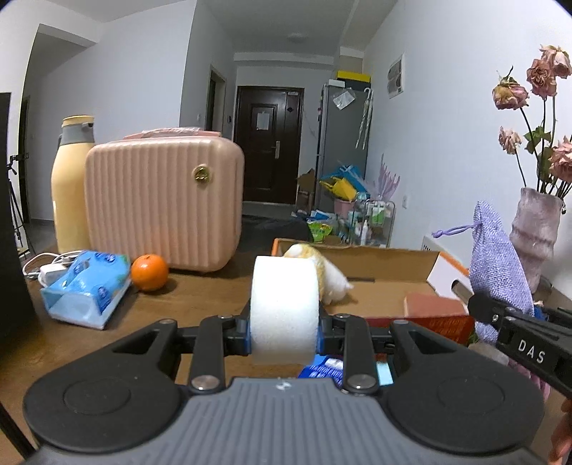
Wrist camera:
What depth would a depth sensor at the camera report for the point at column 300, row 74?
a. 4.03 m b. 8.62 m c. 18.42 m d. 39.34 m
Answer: a
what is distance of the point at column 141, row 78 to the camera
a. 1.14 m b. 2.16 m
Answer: b
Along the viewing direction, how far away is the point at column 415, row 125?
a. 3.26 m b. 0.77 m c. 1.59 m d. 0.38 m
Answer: c
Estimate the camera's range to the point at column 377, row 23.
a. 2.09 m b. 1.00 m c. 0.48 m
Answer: a
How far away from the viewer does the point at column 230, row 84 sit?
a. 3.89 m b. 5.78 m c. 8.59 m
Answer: a
